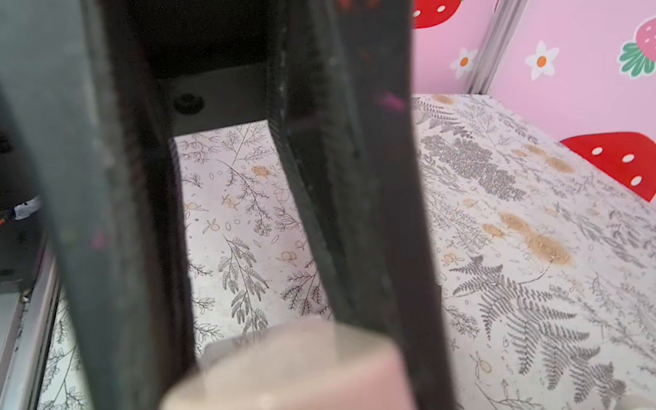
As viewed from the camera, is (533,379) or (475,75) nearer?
(533,379)

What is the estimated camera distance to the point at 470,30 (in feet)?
2.567

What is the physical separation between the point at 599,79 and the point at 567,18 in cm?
11.6

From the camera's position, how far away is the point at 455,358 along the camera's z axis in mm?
324

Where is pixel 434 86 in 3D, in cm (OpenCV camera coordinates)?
(21.5, -23.3, 83.1)

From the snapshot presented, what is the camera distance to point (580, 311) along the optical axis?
15.58 inches

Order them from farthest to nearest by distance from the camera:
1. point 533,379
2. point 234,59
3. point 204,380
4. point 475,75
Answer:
1. point 475,75
2. point 533,379
3. point 234,59
4. point 204,380

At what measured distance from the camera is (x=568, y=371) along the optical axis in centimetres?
34.2

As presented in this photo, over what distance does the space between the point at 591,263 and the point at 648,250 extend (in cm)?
9.4

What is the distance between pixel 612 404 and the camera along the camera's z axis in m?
0.329

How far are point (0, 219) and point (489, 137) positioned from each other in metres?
0.641

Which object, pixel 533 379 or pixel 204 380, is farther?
pixel 533 379

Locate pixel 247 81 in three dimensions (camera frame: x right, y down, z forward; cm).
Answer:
(-2.0, -2.9, 9.4)

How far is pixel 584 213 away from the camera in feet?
1.745

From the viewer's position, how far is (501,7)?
30.28 inches

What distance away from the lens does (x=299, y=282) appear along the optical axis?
342 mm

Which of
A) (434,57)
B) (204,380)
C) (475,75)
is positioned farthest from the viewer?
(475,75)

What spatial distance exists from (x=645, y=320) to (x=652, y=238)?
16.0 centimetres

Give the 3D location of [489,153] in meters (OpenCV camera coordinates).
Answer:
(0.232, -0.074, 0.608)

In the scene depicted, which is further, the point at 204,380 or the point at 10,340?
the point at 10,340

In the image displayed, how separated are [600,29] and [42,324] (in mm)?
813

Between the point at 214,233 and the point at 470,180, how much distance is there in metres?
0.344

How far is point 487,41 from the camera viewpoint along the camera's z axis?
0.807 metres
